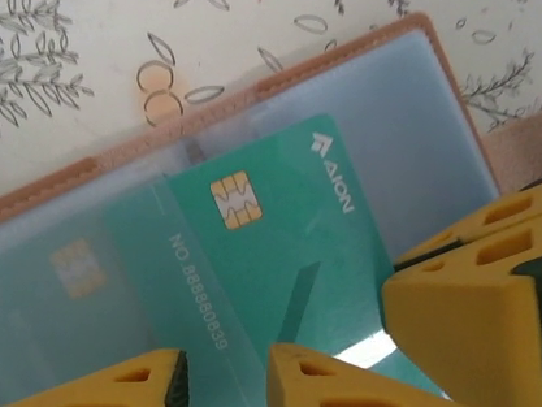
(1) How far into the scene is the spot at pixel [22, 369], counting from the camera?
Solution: 10.0 centimeters
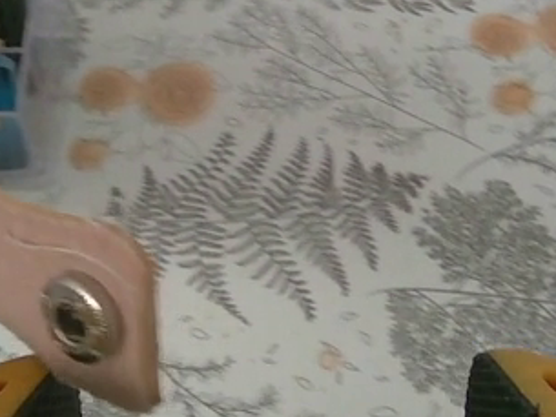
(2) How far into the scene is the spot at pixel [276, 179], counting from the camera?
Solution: 36.0 centimeters
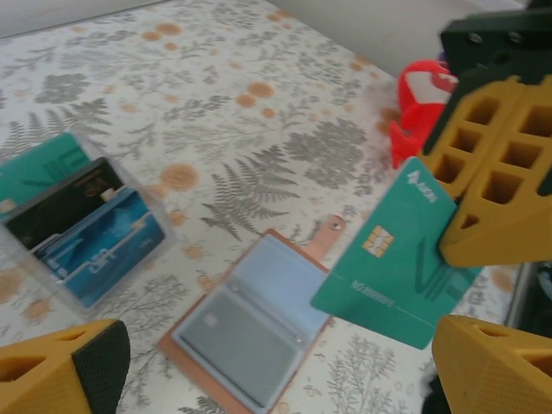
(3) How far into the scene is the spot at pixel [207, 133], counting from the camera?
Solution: 43.9 centimeters
